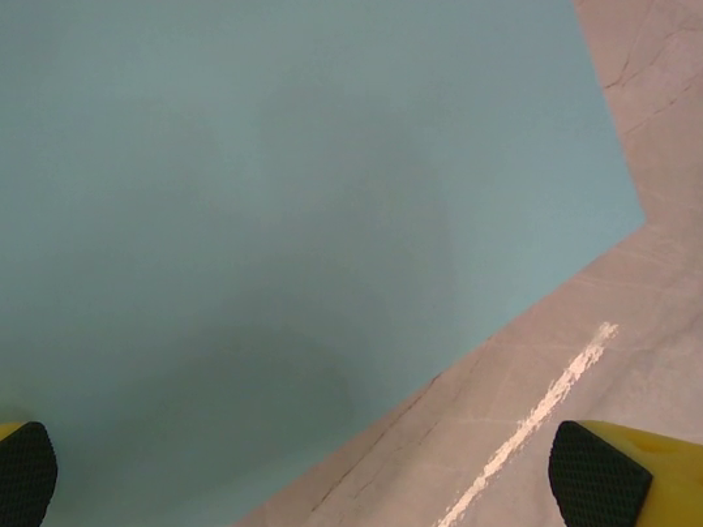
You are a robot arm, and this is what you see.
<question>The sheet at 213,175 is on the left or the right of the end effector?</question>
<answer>Left</answer>
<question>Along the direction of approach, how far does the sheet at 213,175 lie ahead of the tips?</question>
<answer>0.033 meters</answer>
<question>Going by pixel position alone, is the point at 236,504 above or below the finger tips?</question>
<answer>Below</answer>
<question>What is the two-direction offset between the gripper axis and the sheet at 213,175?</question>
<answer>0.017 meters to the left; 0.041 meters up</answer>
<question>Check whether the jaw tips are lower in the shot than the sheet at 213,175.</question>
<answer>Yes</answer>
